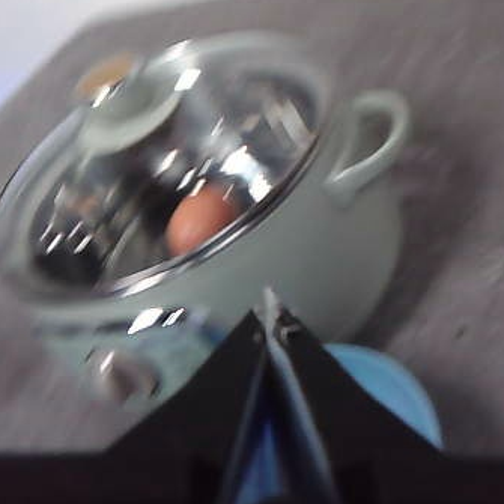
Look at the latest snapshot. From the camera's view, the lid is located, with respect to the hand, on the left.
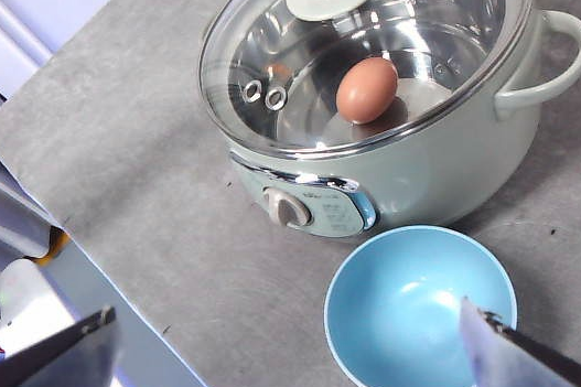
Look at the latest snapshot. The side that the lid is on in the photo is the right.
